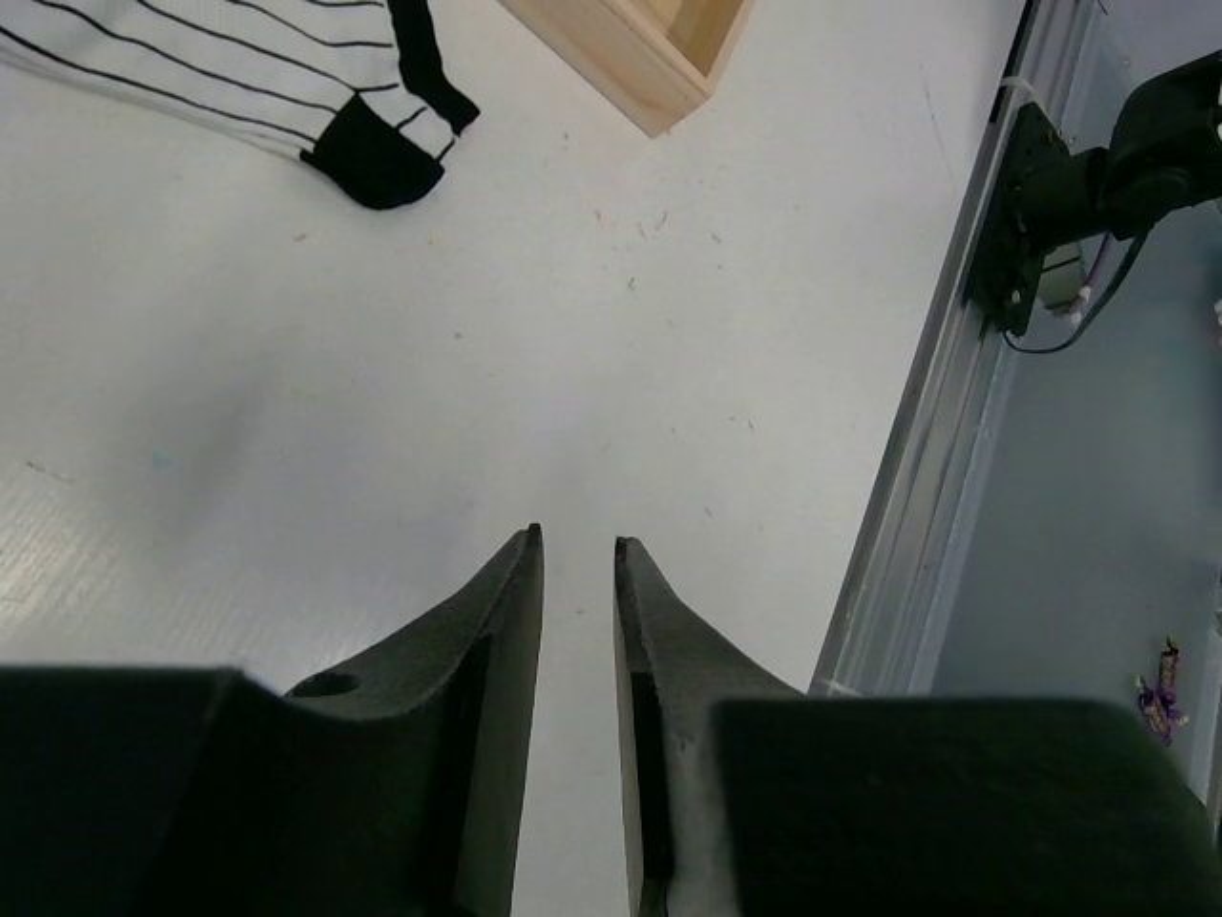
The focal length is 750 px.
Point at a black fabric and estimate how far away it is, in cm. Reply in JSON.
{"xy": [363, 153], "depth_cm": 30.8}
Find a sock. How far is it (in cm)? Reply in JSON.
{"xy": [333, 85], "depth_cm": 30.5}
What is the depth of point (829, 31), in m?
0.494
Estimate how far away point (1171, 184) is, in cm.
47.4
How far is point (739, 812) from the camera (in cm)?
3.1
